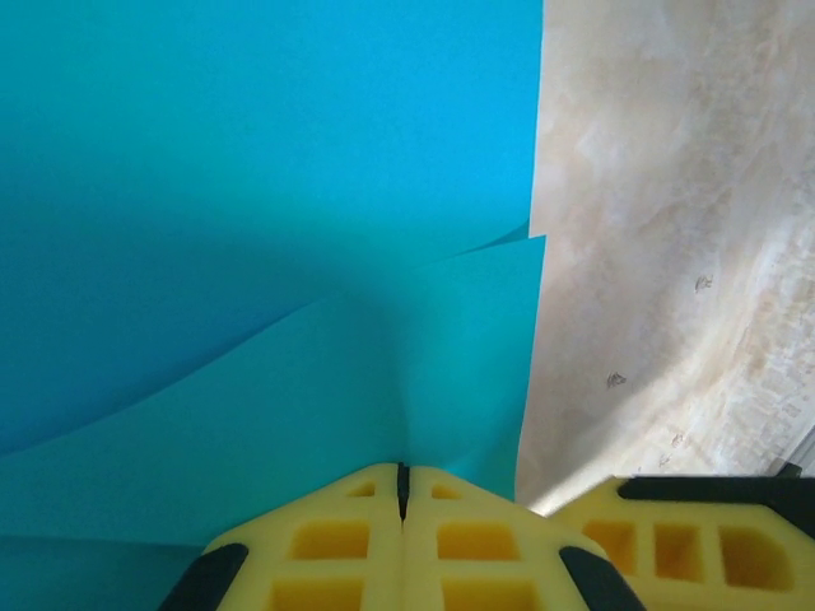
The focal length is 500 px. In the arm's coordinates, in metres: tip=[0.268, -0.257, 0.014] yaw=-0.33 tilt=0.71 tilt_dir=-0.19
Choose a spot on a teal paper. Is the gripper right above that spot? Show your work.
Teal paper: pixel (409, 369)
Spot straight below the gripper: (396, 487)
Gap right in the picture ≈ 0.002 m
Gap up in the picture ≈ 0.025 m
Picture right, in the arm's axes = (cos(yaw), sin(yaw)) = (cos(-0.33), sin(-0.33)) = (0.946, -0.324)
Picture up, in the arm's axes = (-sin(yaw), cos(yaw)) = (0.324, 0.946)
Move = gap right × picture right + gap up × picture up = 0.002 × (0.946, -0.324) + 0.025 × (0.324, 0.946) = (0.010, 0.023) m
New position = tip + move = (0.268, -0.257) + (0.010, 0.023) = (0.278, -0.234) m
Length of the move = √(0.010² + 0.023²) = 0.025 m
Lined up (within 0.02 m)? 0.025 ≥ 0.02, so no
